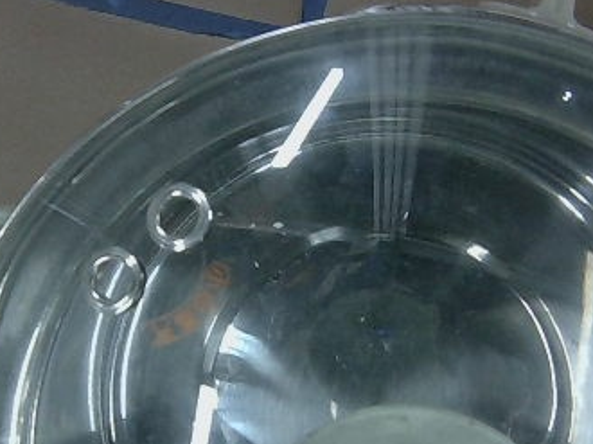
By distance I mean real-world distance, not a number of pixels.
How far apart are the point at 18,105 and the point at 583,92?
23.6 centimetres

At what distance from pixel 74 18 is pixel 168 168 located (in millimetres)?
163

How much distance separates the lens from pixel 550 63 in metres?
0.197

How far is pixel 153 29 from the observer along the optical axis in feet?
1.127

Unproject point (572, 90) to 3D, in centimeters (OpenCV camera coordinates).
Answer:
(6.4, -3.0, 20.0)

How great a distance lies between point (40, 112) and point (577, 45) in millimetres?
229

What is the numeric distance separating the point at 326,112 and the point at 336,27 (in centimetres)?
2.2

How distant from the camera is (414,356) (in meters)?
0.231

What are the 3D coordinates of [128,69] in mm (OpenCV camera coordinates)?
(-69, -62, 345)

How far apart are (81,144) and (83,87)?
0.508ft

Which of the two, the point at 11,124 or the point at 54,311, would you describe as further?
the point at 11,124

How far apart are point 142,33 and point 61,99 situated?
0.043 m

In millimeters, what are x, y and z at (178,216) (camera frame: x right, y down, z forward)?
(-31, -1, 217)

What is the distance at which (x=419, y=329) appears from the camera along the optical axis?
0.756ft

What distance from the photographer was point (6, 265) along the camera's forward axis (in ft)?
0.669

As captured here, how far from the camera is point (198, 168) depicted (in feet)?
0.698

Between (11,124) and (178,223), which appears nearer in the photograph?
(178,223)

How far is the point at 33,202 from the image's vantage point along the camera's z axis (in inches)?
7.95

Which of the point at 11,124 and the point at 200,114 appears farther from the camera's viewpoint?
the point at 11,124

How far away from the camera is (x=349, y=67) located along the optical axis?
0.205 metres

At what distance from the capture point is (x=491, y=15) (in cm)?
19.5
